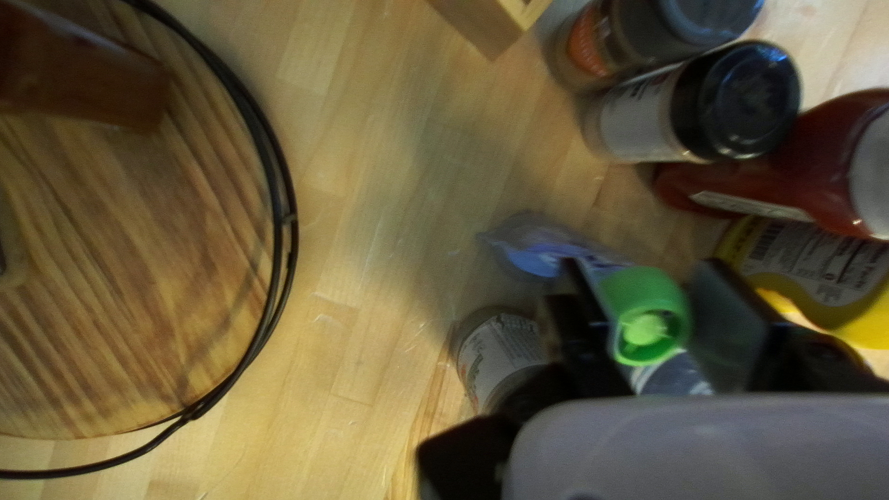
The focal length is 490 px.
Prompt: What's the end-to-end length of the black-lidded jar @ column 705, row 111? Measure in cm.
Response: 10.1 cm

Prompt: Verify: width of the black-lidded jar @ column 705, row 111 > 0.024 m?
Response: yes

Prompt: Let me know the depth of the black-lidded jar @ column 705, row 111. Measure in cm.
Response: 18.6 cm

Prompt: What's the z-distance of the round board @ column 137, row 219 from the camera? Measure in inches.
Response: 9.5 in

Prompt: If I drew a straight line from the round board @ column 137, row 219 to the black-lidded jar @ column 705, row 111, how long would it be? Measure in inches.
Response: 10.3 in

